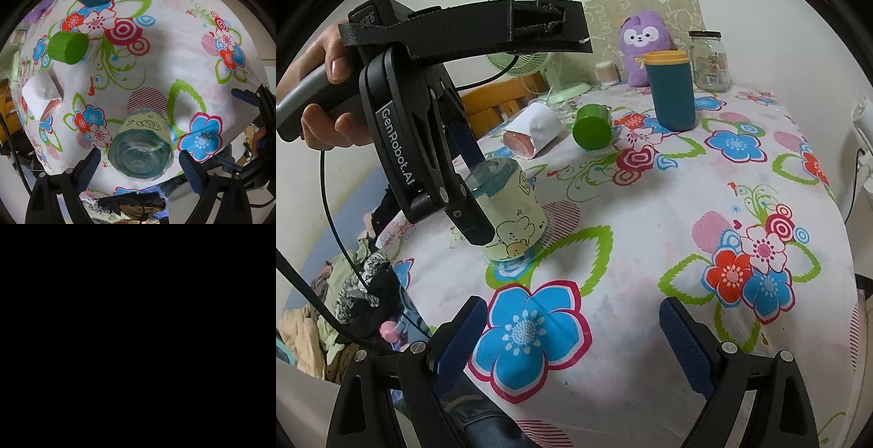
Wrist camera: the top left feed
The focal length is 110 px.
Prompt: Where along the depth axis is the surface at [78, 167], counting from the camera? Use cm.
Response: About 7.4 centimeters.

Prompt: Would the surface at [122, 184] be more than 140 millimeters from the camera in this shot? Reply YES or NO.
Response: YES.

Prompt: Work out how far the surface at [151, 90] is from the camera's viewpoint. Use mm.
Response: About 136 millimeters.

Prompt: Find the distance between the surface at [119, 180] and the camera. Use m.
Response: About 0.205 meters.

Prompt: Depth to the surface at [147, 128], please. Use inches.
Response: About 3.5 inches.

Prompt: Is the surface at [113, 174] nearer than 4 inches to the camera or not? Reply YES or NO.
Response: NO.

